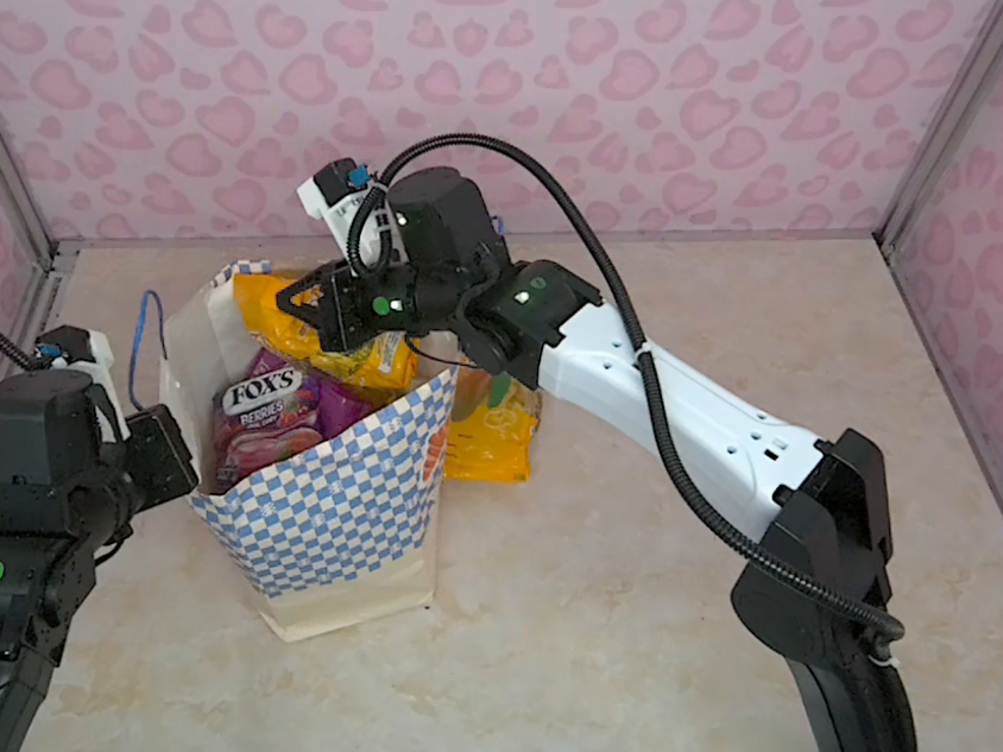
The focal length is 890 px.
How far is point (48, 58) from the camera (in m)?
1.04
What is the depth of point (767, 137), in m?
1.15
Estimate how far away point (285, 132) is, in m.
1.13
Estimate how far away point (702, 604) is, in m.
0.91
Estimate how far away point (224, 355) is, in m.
0.94
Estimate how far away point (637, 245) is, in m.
1.24
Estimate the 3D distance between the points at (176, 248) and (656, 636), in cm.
78.7
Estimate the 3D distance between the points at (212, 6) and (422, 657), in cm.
73.5
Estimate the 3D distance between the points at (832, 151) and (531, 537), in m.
0.65
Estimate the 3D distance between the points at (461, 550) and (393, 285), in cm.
37.4
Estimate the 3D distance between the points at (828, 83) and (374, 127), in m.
0.56
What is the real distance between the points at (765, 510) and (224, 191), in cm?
86.6
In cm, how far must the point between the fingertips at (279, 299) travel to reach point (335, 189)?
13.0
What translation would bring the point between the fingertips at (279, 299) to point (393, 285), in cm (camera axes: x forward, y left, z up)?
-9.0, -10.3, 0.9
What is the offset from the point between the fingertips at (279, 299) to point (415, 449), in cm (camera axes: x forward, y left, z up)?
-2.1, -12.0, -12.9
